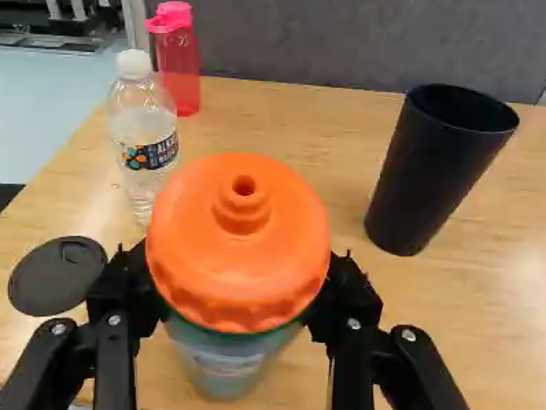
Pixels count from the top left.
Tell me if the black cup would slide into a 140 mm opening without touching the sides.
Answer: Yes.
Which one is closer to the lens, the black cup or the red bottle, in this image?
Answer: It's the black cup.
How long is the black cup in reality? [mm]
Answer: It's about 179 mm long.
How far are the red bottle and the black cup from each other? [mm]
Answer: Close to 388 mm.
